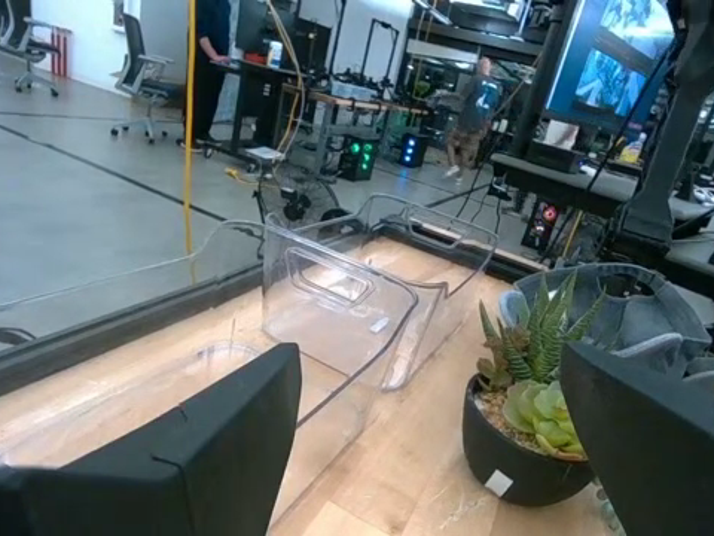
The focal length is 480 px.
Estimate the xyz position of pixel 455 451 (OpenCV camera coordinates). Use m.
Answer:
(0.073, 0.135, 0.350)

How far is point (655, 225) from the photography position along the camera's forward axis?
0.648 meters

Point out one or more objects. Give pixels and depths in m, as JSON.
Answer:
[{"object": "small potted succulent", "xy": [542, 402], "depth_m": 0.296}]

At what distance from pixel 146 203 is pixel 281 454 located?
357.6cm

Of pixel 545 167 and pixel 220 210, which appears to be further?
pixel 220 210

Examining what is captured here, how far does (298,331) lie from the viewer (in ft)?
1.401

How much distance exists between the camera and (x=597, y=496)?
32.5cm

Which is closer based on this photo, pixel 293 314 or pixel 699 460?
pixel 699 460

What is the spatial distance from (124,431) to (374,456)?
0.162m

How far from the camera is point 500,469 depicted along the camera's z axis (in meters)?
0.301

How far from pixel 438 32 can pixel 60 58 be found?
14.229 ft

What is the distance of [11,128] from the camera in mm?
4305

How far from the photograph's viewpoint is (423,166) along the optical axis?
5.808 m

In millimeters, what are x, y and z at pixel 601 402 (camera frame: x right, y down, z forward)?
(45, 25, 86)

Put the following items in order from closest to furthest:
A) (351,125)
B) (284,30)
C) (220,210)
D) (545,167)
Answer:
1. (545,167)
2. (220,210)
3. (284,30)
4. (351,125)

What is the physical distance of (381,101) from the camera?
16.832 ft

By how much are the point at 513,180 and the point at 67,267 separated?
6.827ft

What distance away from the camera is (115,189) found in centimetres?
345.6
